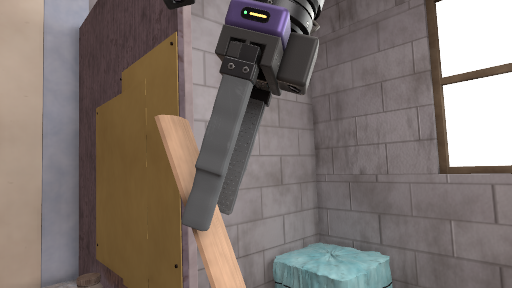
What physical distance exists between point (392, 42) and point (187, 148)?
2008mm

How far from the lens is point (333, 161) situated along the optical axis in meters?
2.19

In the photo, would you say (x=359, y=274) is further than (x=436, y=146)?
No

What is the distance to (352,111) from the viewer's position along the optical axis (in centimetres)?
208.6

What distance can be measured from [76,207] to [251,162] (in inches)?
38.46

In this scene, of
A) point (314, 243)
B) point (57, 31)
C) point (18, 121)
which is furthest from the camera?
point (314, 243)

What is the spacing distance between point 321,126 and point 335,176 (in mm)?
391

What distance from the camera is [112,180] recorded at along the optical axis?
0.89 meters

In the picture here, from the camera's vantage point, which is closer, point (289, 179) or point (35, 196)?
point (35, 196)

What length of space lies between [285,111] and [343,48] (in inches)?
24.29

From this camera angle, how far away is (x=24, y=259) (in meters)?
1.09

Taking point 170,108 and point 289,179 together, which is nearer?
point 170,108

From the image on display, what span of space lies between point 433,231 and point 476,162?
1.463 ft

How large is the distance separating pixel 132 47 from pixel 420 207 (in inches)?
67.88

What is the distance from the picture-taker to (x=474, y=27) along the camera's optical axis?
64.83 inches

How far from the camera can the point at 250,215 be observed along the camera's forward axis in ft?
6.04

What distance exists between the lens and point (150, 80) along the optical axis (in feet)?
2.30

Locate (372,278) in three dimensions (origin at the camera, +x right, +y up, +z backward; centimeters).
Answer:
(63.7, -73.5, -163.5)

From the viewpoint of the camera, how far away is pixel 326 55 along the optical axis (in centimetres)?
225.4

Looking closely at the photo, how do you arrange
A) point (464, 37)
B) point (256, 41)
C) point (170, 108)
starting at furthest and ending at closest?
point (464, 37) → point (170, 108) → point (256, 41)

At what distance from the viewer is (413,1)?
1800 millimetres

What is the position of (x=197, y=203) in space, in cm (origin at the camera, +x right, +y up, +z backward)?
(-3.6, -3.7, -18.6)

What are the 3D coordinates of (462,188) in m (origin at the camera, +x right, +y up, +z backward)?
(1.104, -0.238, -1.598)
